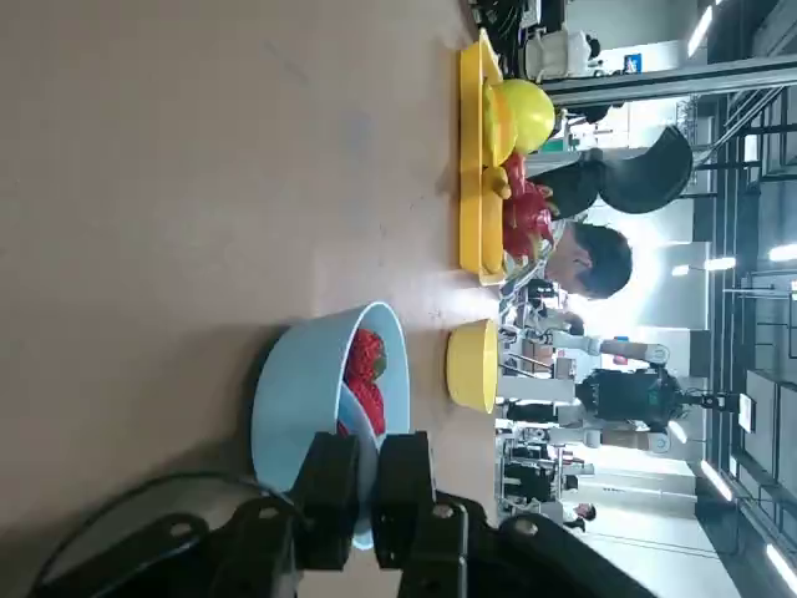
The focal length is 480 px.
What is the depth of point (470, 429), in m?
0.724
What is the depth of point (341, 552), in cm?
11.0
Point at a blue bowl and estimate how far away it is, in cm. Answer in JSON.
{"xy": [300, 385], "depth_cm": 19.8}
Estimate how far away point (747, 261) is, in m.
6.374
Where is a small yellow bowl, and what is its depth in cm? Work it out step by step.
Position in the image: (471, 360)
Endpoints: (472, 323), (472, 408)
Size in pixels = 408 - 323 = 85 px
True size ≈ 10.0 cm
Distance from the camera = focal length * true size / size in pixels = 480 * 10.0 / 85 = 56.5 cm
